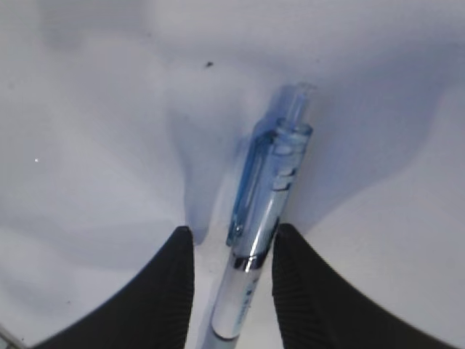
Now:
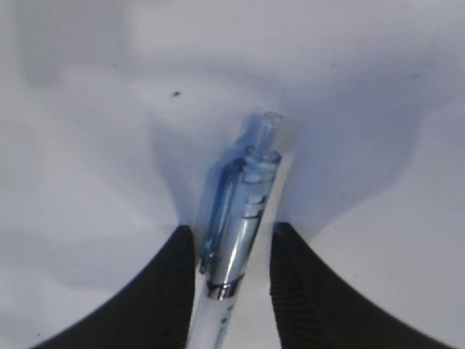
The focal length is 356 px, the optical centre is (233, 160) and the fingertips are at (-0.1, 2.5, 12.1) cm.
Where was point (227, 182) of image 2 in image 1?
[257, 154]
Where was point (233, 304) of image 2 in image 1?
[258, 277]
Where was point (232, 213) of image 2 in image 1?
[261, 185]
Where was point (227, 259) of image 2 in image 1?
[253, 232]
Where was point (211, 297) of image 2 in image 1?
[237, 268]
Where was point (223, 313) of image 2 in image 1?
[249, 285]
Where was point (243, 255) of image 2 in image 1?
[269, 228]
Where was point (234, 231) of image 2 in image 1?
[262, 204]
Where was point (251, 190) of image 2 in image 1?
[281, 162]
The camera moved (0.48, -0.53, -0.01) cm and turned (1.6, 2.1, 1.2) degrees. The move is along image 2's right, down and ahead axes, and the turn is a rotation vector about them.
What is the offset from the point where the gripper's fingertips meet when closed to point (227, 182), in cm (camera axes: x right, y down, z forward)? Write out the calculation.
Same point in image 1: (257, 154)
Lens distortion: small
With the camera's turn undone = (257, 154) rotated by (-1.6, -2.1, -1.2) degrees = (244, 164)
Shift in y = 164 − 182 = -18 px
Pixels from centre = 164 − 160 = 4 px
Depth = (focal length × move down − pixels from centre × move ahead) ÷ shift = (356 × (-0.53) − 4 × (-0.01)) ÷ (-18) = (-188.68 − (-0.04)) ÷ (-18) = -188.64 ÷ (-18) = 10.5 cm
Right of the camera = (x − centre x) × depth ÷ focal length = (227 − 233) × 10.5 ÷ 356 = -0.2 cm
Down from the camera = (y − centre y) × depth ÷ focal length = (182 − 160) × 10.5 ÷ 356 = 0.6 cm
From the fingertips = (right, down, depth) − fingertips = (-0.2, 0.6, 10.5) − (-0.1, 2.5, 12.1) = (-0.1, -1.9, -1.6) cm
Would closing now pinch that exact spot? no
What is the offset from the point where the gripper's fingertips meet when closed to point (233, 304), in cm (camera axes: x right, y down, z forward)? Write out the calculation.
Same point in image 1: (258, 277)
Lens distortion: small, but the shift is too small to rely on once the turn is undone
Estimated depth ≈ 12.1 cm
Right of the camera = (x − centre x) × depth ÷ focal length = (233 − 233) × 12.1 ÷ 356 = 0.0 cm
Down from the camera = (y − centre y) × depth ÷ focal length = (304 − 160) × 12.1 ÷ 356 = 4.9 cm
From the fingertips = (right, down, depth) − fingertips = (0.0, 4.9, 12.1) − (-0.1, 2.5, 12.1) = (0.1, 2.4, 0.0) cm
Would closing now pinch that exact spot? no
